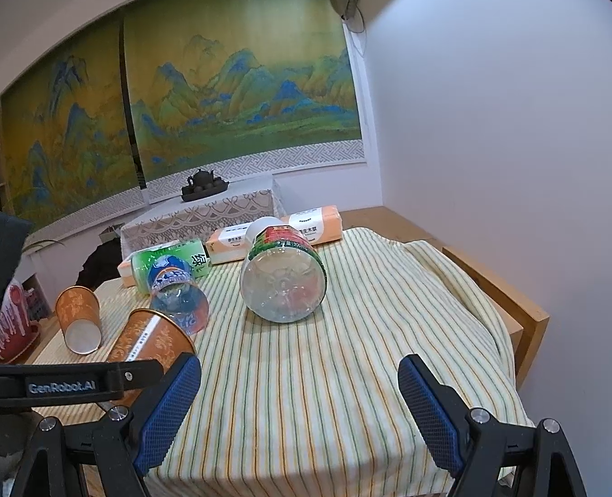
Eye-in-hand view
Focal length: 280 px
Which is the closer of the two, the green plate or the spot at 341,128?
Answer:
I can't tell, because I don't see any green plate.
